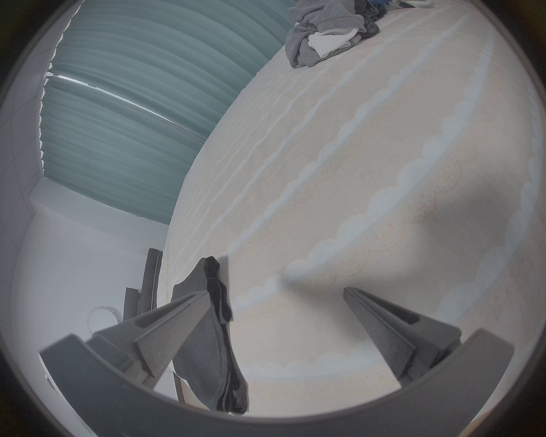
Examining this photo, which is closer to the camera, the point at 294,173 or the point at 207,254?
the point at 294,173

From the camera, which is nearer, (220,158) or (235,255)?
(235,255)

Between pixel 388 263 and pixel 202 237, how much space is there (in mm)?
328

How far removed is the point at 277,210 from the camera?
15.7 centimetres

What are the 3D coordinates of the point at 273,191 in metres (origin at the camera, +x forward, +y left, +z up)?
(0.172, -0.002, 0.033)

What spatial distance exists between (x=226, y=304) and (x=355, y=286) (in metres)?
0.154

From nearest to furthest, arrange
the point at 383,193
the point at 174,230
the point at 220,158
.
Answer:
the point at 383,193
the point at 220,158
the point at 174,230

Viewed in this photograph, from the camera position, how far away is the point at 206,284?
17.5 centimetres

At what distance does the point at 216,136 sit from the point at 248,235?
77.8cm

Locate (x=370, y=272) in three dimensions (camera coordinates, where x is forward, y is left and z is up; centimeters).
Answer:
(7.8, -6.0, -3.3)

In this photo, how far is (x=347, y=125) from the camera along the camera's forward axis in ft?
0.396

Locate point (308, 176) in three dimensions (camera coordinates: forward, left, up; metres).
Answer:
(0.140, -0.036, 0.041)

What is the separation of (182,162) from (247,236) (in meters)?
1.772

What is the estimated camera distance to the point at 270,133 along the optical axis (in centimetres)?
23.0

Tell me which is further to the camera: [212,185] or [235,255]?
[212,185]

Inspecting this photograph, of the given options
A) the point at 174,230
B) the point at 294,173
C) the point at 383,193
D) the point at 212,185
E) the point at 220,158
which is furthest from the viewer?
the point at 174,230

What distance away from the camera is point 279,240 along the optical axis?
142 mm

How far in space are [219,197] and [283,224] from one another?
20.8cm

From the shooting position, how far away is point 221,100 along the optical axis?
3.635 ft

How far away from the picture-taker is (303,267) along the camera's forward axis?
11.4 cm

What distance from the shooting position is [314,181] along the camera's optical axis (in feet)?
0.436

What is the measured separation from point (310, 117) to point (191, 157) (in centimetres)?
171.6

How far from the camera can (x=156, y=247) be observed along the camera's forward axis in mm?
1862
